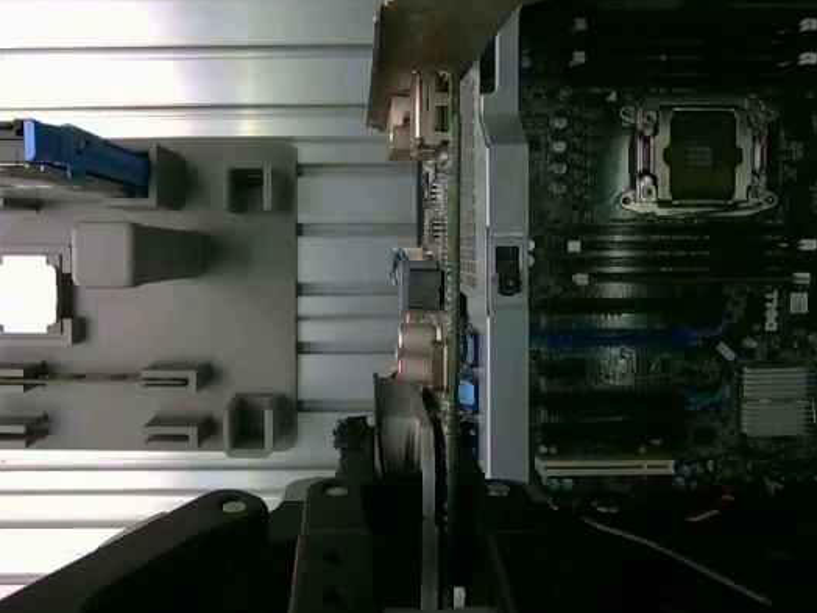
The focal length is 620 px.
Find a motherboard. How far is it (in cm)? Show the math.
Location: (700, 142)
Endpoints: (695, 13), (695, 487)
Span in pixels = 487 - 13 = 474 px
Physical span ≈ 30.3 cm
Distance = focal length * physical span / span in pixels = 620 * 30.3 / 474 = 39.6 cm
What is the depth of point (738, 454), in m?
0.400
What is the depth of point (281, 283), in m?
0.410
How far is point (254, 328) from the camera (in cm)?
41.1
